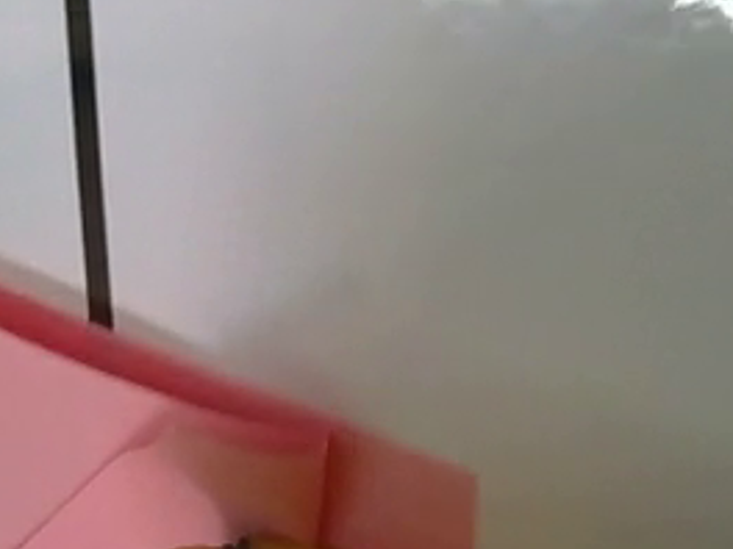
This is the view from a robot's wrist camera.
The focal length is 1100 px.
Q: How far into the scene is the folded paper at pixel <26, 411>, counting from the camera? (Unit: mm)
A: 110 mm
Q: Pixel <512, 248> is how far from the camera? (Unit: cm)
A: 7.2 cm
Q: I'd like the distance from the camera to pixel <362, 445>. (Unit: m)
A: 0.086 m
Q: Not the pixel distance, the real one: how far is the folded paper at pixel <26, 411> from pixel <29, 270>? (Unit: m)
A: 0.015 m
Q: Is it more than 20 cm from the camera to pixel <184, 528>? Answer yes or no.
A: No
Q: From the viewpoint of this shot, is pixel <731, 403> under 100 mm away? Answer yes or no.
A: Yes
